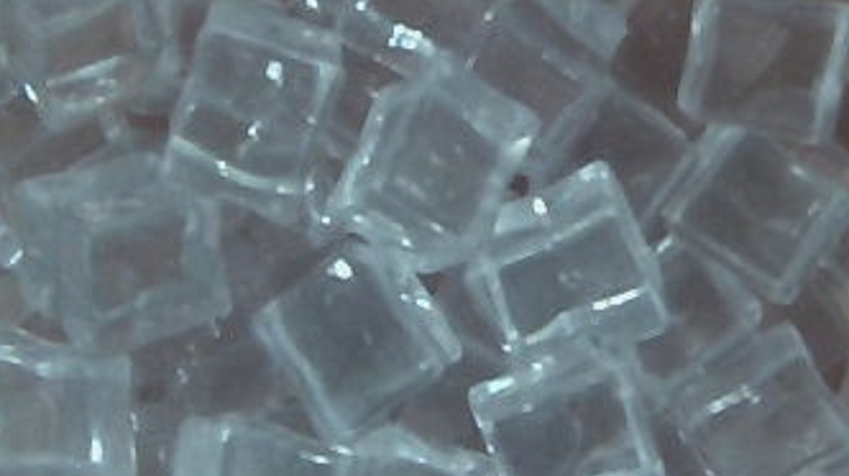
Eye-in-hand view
To wedge a folded napkin into the gap between the ice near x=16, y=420 and the cube near x=356, y=336, which side of the ice should it go against, from the camera's view: right or left?
[A] right
[B] left
A
Keeping the ice visible while masking the cube near x=356, y=336, from which side of the image should a card slide in: left or right?
[A] left
[B] right
B
